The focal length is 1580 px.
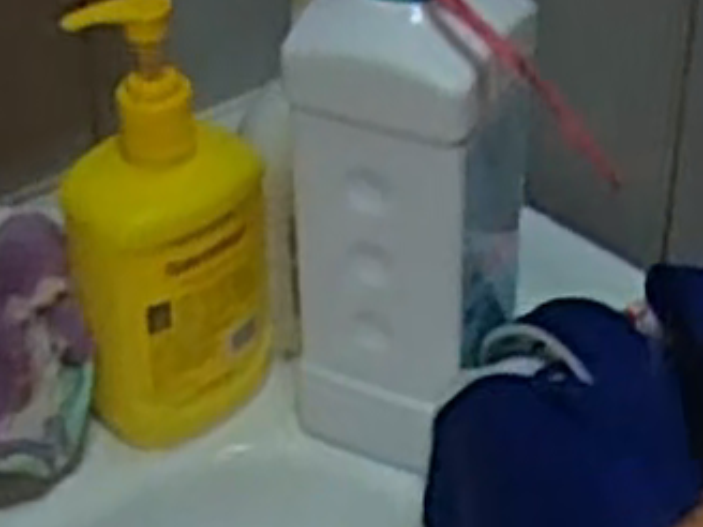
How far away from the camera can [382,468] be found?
0.68 metres

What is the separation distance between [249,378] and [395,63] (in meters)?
0.19

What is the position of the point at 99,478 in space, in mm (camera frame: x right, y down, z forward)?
(-107, 91, 670)

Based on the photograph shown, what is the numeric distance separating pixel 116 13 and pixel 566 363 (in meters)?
0.21

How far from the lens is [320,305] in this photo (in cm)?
63.9

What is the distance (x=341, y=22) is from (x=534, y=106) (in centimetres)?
7.5

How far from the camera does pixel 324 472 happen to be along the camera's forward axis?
2.248 feet

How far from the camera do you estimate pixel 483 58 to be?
55.0 centimetres

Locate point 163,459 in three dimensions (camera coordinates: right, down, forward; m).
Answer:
(-0.080, 0.084, 0.678)

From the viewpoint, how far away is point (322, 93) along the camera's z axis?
0.57 metres

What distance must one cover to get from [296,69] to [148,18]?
6.2cm

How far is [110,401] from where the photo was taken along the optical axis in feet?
2.18

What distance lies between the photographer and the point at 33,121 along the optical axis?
24.68 inches

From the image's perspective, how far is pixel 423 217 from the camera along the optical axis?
1.955 feet

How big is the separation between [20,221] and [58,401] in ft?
0.25

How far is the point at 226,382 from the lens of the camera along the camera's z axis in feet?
2.23

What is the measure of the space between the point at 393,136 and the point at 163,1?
0.10 meters

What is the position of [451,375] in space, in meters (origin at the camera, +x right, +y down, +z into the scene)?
(0.040, 0.045, 0.638)
